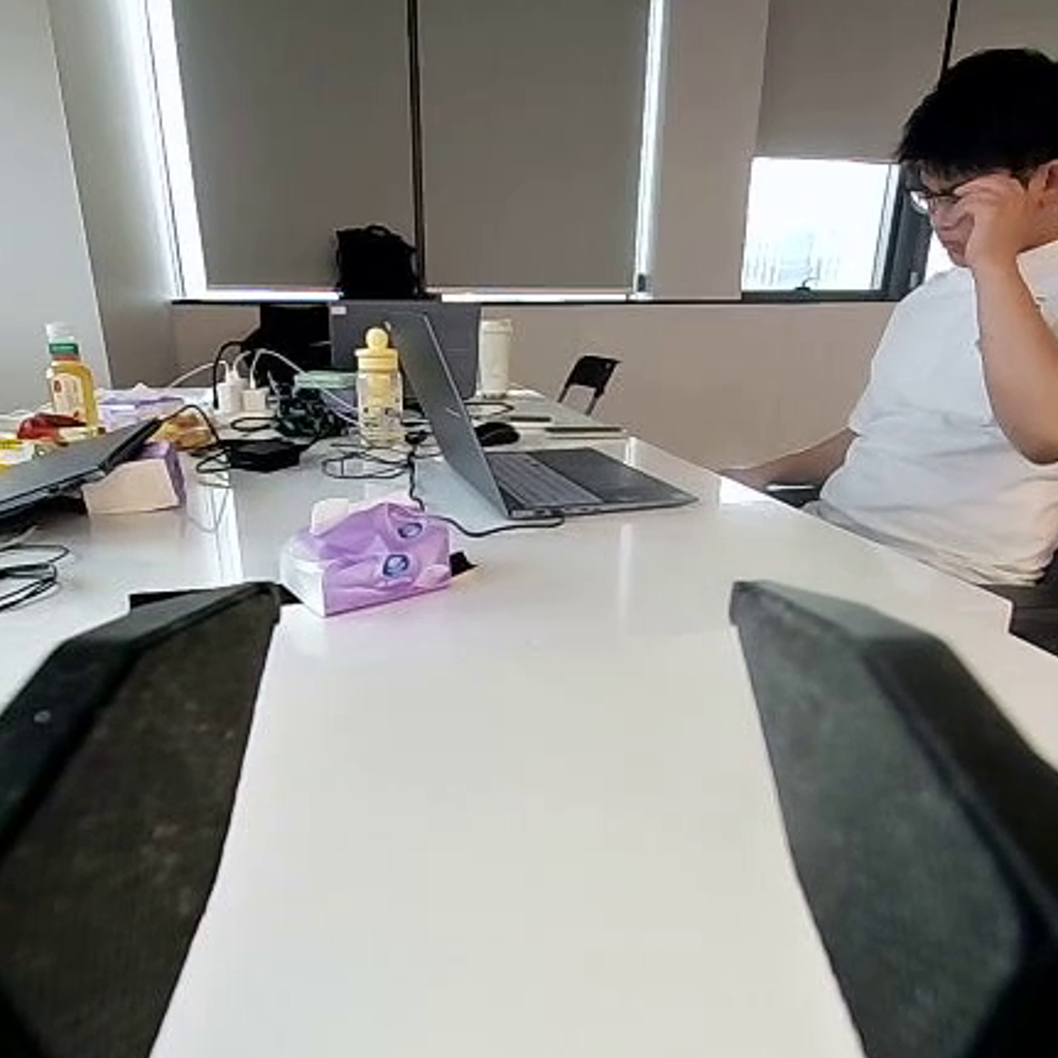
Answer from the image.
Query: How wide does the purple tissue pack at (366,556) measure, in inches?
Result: 3.3 in or so.
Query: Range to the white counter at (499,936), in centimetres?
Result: The white counter at (499,936) sits about 30.0 cm away.
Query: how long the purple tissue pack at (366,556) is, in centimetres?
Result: Maybe 14.6 cm.
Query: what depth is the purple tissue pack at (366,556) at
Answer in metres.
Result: 0.601 m, roughly.
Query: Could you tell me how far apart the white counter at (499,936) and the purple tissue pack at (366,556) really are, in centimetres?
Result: The distance is about 35.9 cm.
